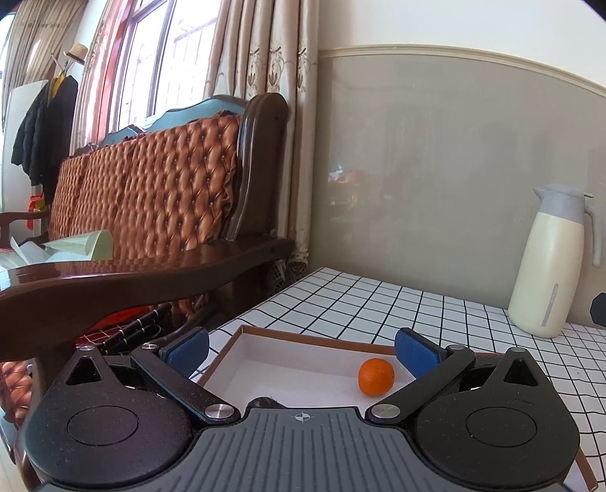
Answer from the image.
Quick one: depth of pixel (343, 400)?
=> Looks like 25.5 centimeters.
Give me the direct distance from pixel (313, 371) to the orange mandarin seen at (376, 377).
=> I get 7.2 centimeters.
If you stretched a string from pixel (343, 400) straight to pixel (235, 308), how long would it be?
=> About 33.9 centimeters, straight-line.
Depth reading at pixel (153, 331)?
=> Depth: 51.4 centimeters.
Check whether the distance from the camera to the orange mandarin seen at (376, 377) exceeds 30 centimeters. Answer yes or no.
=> no
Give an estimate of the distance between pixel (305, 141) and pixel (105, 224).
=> The distance is about 71.1 centimeters.
